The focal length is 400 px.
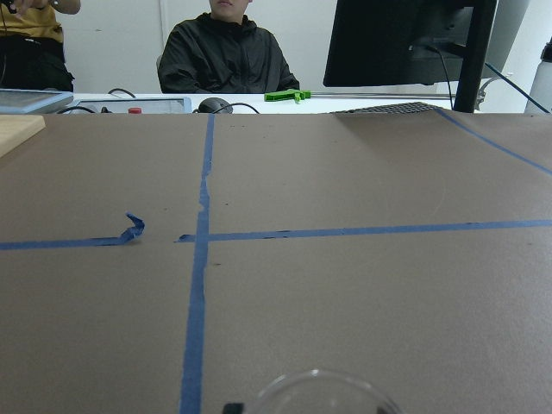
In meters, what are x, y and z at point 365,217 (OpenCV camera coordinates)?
(0.079, 0.011, 0.357)

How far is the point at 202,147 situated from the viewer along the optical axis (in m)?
0.515

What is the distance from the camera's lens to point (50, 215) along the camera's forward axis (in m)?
0.341

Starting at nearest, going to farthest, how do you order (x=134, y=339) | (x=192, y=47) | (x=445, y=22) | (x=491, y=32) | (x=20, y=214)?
(x=134, y=339) → (x=20, y=214) → (x=491, y=32) → (x=445, y=22) → (x=192, y=47)

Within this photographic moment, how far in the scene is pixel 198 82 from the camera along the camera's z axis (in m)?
1.457

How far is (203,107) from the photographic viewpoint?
1065mm

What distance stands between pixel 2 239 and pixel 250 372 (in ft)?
0.752

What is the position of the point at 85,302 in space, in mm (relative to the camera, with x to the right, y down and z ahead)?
(-117, 59, 245)

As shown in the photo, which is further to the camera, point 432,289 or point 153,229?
point 153,229

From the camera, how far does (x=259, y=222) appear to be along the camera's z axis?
0.343m

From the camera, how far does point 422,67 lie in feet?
2.653

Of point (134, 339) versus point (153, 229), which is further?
point (153, 229)

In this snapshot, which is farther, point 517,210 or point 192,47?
point 192,47

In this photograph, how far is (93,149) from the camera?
1.616ft

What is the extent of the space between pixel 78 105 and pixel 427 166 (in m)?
0.879

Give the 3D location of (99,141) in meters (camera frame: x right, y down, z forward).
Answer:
(-0.233, -0.085, 0.525)

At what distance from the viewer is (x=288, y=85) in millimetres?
1598

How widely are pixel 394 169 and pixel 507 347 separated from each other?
27.4 cm

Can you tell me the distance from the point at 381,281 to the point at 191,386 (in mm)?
144

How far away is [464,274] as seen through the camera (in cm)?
28.5

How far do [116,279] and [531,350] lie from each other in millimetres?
255

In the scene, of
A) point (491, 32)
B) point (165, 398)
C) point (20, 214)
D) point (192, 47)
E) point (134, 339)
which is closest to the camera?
point (165, 398)

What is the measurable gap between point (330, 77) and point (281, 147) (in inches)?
10.94
